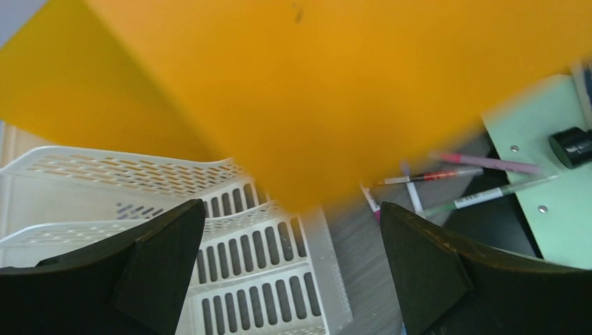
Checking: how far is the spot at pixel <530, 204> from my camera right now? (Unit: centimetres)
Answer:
33
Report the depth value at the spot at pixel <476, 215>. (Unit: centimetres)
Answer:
35
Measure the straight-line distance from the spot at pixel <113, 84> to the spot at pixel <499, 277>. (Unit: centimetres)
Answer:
38
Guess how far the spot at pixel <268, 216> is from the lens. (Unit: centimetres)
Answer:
46
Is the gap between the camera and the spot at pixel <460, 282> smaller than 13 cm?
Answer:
Yes
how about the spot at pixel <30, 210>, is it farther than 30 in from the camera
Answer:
No
